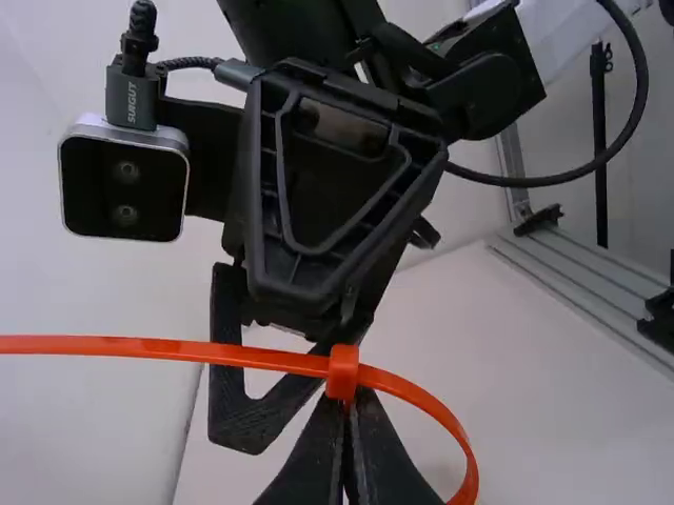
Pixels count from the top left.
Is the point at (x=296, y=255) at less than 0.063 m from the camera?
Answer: No.
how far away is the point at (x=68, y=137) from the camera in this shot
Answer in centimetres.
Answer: 13.3 cm.
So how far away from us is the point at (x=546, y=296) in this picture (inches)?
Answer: 27.9 in.
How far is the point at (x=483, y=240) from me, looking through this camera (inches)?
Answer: 37.7 in.
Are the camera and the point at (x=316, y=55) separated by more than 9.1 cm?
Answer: Yes.
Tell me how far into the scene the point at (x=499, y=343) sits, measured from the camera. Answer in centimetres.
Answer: 64.6 cm.
